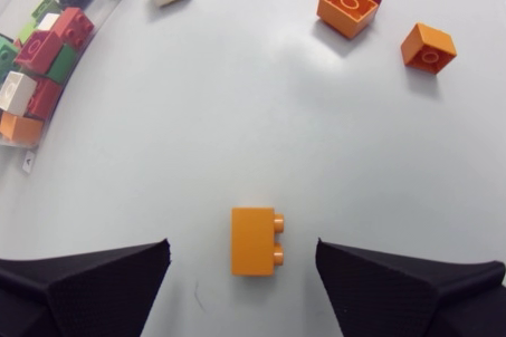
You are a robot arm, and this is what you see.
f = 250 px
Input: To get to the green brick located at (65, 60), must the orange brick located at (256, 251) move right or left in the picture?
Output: left
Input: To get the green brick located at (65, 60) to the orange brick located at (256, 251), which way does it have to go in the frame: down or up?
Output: down
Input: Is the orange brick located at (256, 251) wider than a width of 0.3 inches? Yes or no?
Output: yes
